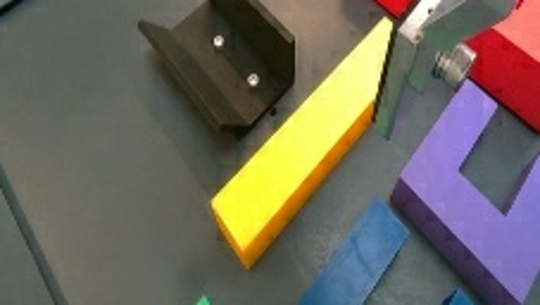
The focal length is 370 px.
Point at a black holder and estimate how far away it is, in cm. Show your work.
Location: (231, 58)
Edges: (190, 17), (274, 101)
Apparent size = sqrt((274 - 190)^2 + (101 - 17)^2) = 119 px
True size ≈ 11.6 cm
Depth = focal length * true size / apparent size = 370 * 11.6 / 119 = 36.1 cm
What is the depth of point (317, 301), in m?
0.24
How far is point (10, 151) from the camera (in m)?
0.32
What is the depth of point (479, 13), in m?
0.10
